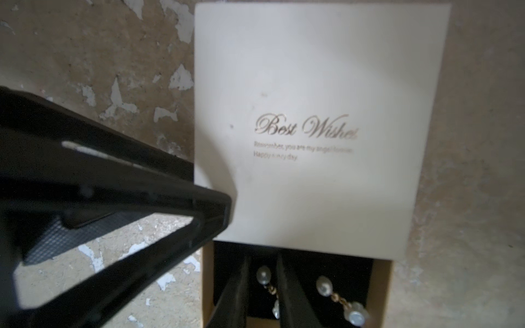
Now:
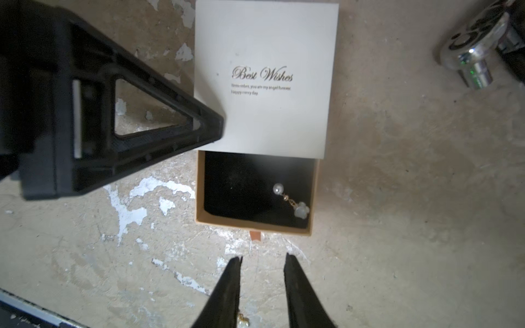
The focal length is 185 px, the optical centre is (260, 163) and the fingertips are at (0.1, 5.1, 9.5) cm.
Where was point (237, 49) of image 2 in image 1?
[264, 85]
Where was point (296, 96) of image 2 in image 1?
[363, 162]
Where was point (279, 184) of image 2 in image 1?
[326, 280]
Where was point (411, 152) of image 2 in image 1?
[518, 219]
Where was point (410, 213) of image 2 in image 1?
[509, 303]
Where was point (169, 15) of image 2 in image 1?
[159, 24]
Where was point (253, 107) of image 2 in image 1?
[288, 180]
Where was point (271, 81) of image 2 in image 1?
[321, 139]
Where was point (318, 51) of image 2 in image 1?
[405, 88]
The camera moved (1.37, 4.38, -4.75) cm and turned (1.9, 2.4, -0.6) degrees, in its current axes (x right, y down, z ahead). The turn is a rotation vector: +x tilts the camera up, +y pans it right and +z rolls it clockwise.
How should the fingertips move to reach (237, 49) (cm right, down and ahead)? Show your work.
In image 1: (264, 85)
Lens distortion: small, but non-square pixels can throw off triangulation
Depth by eye ≈ 12.0 cm
Right of the camera ≈ -1.5 cm
Down from the camera ≈ -6.9 cm
From the fingertips = (right, down, depth) - fingertips = (-1.5, -6.9, 12.0) - (0.1, 5.1, 9.5) = (-1.6, -12.0, 2.5) cm
Would closing now pinch that exact spot? no
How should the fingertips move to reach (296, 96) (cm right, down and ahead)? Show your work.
In image 1: (363, 162)
Lens distortion: small
With the camera's turn undone = (363, 162) rotated by (-1.9, -2.4, 0.6) degrees = (353, 169)
Disparity in y = 169 - 96 = 73 px
Pixels from centre = 169 - 163 = 6 px
Depth = (focal length × move down - pixels from centre × move ahead) / disparity = (185 × 4.38 - 6 × (-4.75)) / 73 = (810.3 - (-28.5)) / 73 = 838.8 / 73 = 11.5 cm
Right of the camera ≈ 2.2 cm
Down from the camera ≈ -3.9 cm
From the fingertips = (right, down, depth) - fingertips = (2.2, -3.9, 11.5) - (0.1, 5.1, 9.5) = (2.1, -9.0, 2.0) cm
Would closing now pinch that exact spot? no
